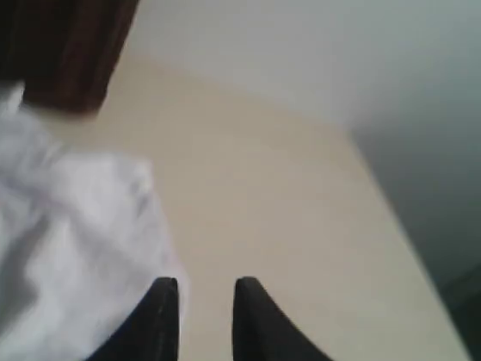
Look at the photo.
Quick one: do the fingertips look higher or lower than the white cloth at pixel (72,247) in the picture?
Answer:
Lower.
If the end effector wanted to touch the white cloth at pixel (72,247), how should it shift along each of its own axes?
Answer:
Left: 9.8 cm, down: 7.8 cm, forward: 18.5 cm.
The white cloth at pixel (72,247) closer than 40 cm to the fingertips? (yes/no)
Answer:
Yes.
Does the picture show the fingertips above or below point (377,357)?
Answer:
Above.
